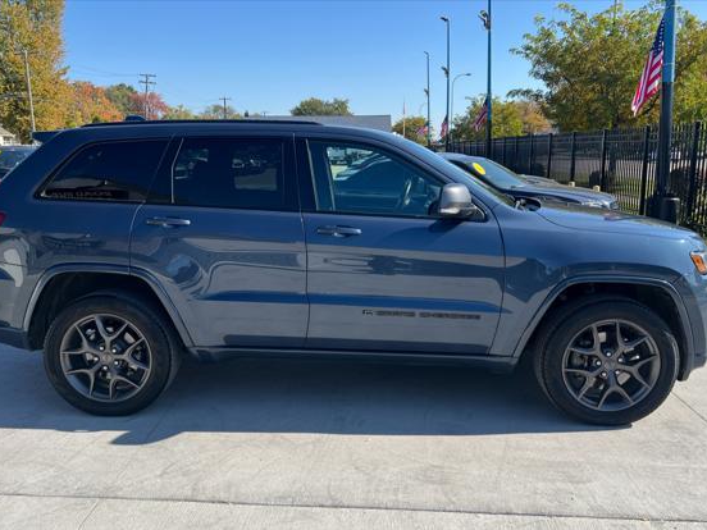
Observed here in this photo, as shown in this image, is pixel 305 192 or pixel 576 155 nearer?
pixel 305 192

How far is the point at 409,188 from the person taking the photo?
3650mm

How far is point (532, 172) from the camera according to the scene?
66.7ft

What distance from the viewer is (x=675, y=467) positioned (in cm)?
327

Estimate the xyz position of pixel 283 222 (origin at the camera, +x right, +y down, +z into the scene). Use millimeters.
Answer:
(-425, -261, 3559)

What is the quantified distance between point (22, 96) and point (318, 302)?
59.1 meters

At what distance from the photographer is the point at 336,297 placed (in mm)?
3563

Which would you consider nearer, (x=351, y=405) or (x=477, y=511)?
(x=477, y=511)

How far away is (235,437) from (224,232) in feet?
4.11

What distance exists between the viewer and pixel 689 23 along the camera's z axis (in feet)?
67.2

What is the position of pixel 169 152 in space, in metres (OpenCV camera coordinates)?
(-1.18, -0.72, 3.74)

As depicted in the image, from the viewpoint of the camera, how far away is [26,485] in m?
3.05

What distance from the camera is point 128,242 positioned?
358cm

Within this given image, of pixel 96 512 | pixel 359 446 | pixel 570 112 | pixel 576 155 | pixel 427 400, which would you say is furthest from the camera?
pixel 570 112

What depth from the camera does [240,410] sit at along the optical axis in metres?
3.93

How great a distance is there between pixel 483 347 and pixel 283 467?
54.6 inches

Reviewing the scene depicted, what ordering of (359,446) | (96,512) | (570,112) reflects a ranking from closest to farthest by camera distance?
(96,512), (359,446), (570,112)

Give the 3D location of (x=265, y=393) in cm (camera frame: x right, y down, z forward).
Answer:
(-63, 92, 419)

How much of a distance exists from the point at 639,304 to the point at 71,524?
3.32 meters

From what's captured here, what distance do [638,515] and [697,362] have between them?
1233 millimetres

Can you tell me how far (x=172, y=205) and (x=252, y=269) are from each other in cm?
66

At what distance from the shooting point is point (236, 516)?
2.81 metres

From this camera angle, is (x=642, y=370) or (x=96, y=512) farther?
(x=642, y=370)
